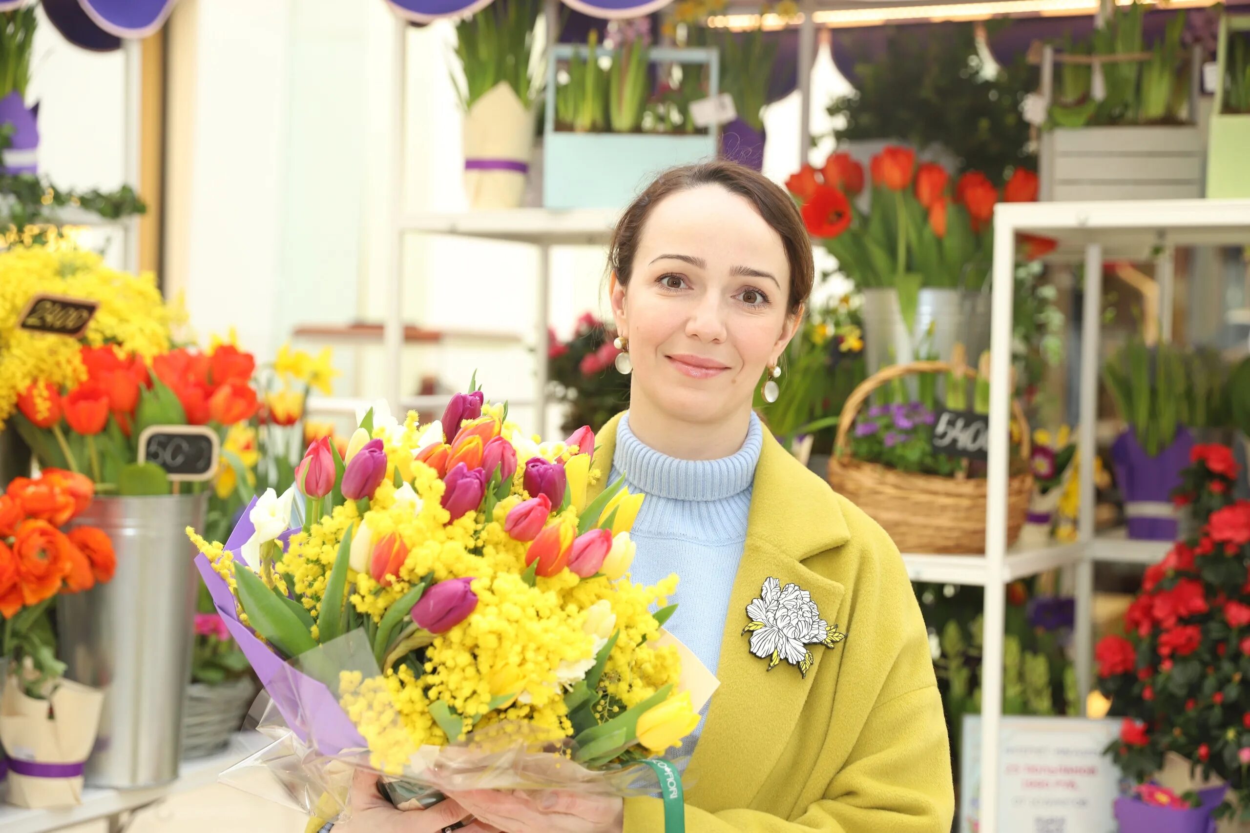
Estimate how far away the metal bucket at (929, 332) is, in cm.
244.3
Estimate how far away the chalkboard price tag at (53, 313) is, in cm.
202.1
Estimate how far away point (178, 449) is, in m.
2.053
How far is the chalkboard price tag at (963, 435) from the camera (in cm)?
229.7
